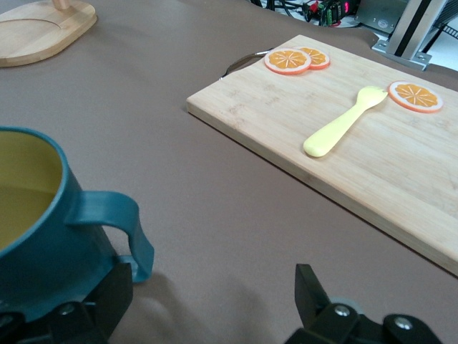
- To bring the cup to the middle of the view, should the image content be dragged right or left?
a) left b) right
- b
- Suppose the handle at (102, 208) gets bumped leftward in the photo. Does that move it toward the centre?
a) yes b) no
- b
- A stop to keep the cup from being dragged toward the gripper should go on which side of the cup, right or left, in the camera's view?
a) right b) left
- a
